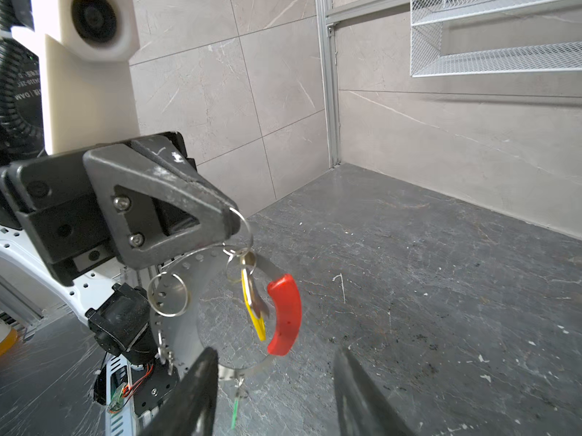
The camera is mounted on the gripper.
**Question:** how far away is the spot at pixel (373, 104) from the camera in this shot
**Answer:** about 76.3 centimetres

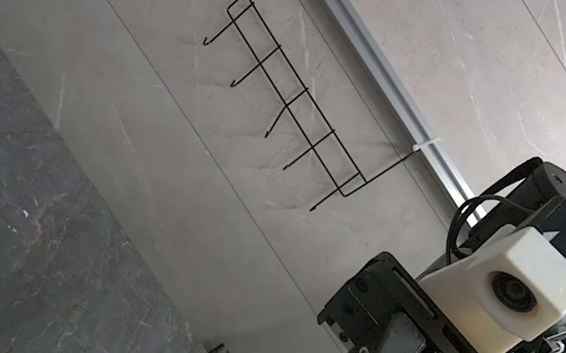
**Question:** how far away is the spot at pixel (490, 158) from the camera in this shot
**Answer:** about 72.7 centimetres

